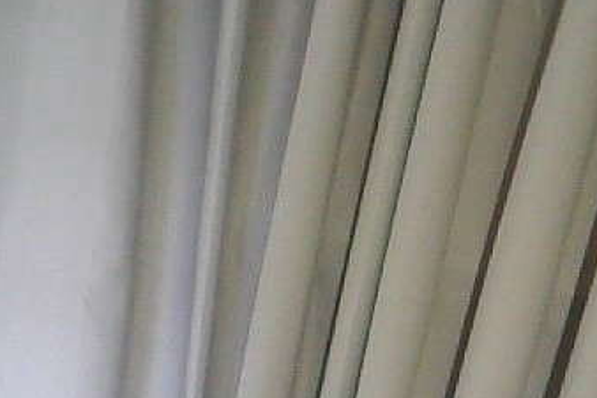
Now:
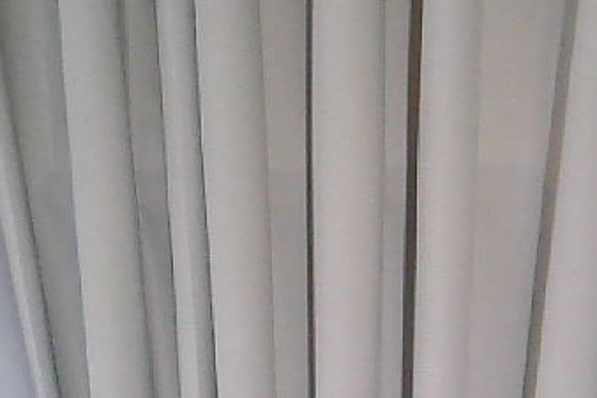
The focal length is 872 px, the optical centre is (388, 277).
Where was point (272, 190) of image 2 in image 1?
[441, 296]
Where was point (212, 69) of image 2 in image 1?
[418, 181]
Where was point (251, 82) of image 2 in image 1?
[449, 198]
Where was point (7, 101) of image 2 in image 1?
[232, 165]
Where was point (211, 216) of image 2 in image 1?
[379, 309]
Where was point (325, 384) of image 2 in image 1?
out of view
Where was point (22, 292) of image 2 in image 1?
[196, 332]
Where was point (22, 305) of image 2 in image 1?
[193, 343]
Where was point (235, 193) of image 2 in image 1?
[407, 294]
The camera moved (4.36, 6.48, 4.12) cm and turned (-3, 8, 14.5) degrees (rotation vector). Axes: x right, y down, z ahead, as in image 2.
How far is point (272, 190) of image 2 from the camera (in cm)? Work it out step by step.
In image 1: (441, 296)
Lens distortion: small
Corrected for the turn = (441, 296) rotated by (3, -8, -14.5) degrees = (318, 252)
Disparity in y = 252 − 190 = 62 px
Pixels from centre = 252 − 277 = -25 px
Depth = (focal length × move down − pixels from centre × move ahead) / disparity = (872 × 6.48 − (-25) × 4.12) / 62 = (5650.56 − (-103)) / 62 = 5753.56 / 62 = 92.8 cm
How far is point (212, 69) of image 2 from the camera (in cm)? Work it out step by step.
In image 1: (418, 181)
Lens distortion: small
Corrected for the turn = (418, 181) rotated by (3, -8, -14.5) degrees = (266, 145)
Disparity in y = 145 − 69 = 76 px
Pixels from centre = 145 − 277 = -132 px
Depth = (focal length × move down − pixels from centre × move ahead) / disparity = (872 × 6.48 − (-132) × 4.12) / 76 = (5650.56 − (-543.84)) / 76 = 6194.4 / 76 = 81.5 cm
